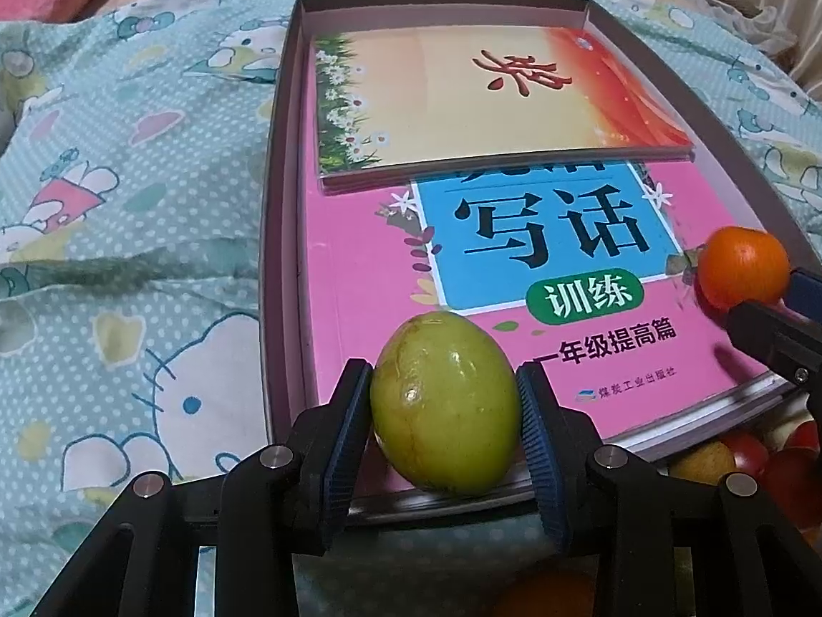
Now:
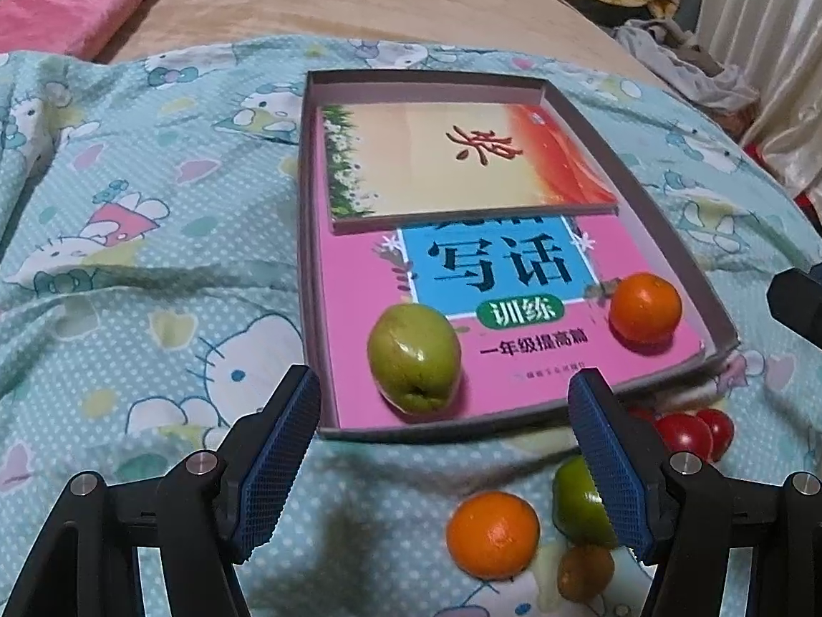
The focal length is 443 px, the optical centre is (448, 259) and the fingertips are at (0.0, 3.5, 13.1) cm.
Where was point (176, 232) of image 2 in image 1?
[119, 208]
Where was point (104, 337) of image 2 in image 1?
[41, 351]
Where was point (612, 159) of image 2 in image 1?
[682, 91]
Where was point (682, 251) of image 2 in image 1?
[778, 207]
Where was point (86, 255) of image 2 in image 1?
[18, 249]
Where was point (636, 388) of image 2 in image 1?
[751, 402]
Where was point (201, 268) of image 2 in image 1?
[142, 255]
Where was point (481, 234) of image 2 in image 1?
[526, 187]
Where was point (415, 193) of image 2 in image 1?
[434, 133]
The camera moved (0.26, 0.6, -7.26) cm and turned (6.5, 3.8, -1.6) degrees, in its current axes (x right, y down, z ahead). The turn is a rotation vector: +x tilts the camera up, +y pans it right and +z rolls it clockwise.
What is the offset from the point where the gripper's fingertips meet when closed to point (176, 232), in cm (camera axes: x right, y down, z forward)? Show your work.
In image 1: (119, 208)
Lens distortion: too large to triangulate
Depth ≈ 21.5 cm
Right of the camera ≈ -15.3 cm
Down from the camera ≈ -1.5 cm
From the fingertips = (right, down, depth) - fingertips = (-15.3, -1.5, 21.5) - (0.0, 3.5, 13.1) = (-15.3, -5.0, 8.4) cm
Between the fingers? no
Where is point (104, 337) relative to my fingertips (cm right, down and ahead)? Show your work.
In image 1: (41, 351)
Lens distortion: too large to triangulate
Depth ≈ 17.9 cm
Right of the camera ≈ -18.2 cm
Down from the camera ≈ 4.1 cm
From the fingertips = (right, down, depth) - fingertips = (-18.2, 4.1, 17.9) - (0.0, 3.5, 13.1) = (-18.2, 0.6, 4.8) cm
Between the fingers? no
